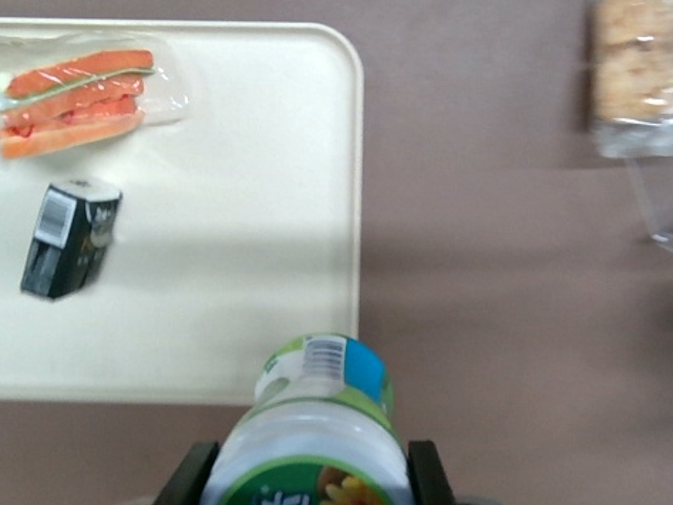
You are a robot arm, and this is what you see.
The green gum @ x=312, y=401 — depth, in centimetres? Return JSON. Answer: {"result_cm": 14.4}
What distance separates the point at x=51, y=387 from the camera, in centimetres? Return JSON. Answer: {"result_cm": 42.3}
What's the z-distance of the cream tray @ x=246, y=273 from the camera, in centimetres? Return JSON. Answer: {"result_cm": 39.9}
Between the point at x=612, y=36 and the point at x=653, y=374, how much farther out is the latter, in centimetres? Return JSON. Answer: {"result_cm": 7.6}
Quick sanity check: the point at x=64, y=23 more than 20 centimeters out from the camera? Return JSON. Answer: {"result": true}
